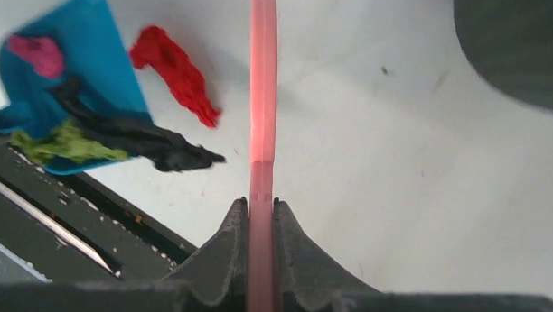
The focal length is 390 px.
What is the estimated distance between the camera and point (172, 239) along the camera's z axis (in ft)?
1.41

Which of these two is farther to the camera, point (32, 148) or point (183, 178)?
point (183, 178)

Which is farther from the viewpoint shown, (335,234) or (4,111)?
(335,234)

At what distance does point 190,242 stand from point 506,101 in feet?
1.08

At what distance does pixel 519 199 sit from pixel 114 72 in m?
0.35

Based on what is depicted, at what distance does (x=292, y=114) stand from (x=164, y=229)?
7.63 inches

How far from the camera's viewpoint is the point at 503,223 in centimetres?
34.7

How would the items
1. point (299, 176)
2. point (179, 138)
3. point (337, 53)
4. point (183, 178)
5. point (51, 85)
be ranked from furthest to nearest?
1. point (183, 178)
2. point (299, 176)
3. point (337, 53)
4. point (51, 85)
5. point (179, 138)

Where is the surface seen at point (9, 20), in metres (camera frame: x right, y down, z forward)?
(-0.297, -0.151, 0.423)

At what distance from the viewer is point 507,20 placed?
0.703 feet

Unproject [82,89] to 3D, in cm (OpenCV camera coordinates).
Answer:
(-15.1, -5.2, 29.8)

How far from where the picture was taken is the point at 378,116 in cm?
35.7

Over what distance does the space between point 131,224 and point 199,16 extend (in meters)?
0.24

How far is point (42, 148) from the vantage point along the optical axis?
11.86 inches

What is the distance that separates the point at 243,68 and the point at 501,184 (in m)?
0.26

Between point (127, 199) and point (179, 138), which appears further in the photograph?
point (127, 199)

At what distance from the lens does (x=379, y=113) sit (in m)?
0.36

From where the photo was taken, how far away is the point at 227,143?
0.39m

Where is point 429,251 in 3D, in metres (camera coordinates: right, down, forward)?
(0.143, 0.089, 0.365)

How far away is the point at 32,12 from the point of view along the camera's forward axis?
1.362ft

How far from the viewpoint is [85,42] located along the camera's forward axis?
0.961 feet

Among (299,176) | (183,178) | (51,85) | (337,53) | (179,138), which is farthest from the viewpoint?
(183,178)

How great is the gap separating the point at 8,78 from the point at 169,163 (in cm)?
15.7
